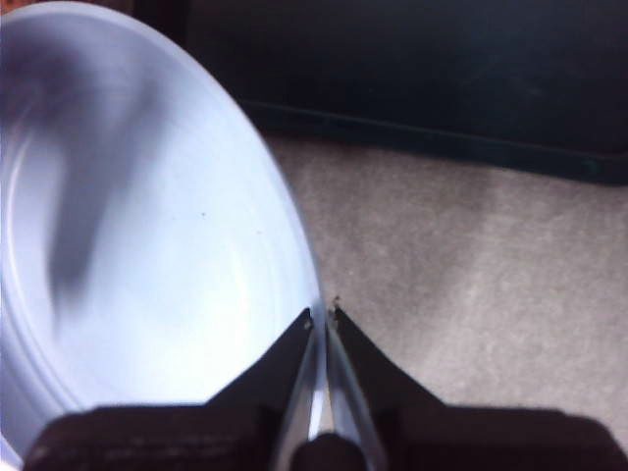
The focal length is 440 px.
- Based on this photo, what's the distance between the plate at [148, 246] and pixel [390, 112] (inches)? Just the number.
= 4.6
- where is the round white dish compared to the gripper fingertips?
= right next to them, on the left
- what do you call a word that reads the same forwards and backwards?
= a palindrome
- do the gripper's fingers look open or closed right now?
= pretty much closed
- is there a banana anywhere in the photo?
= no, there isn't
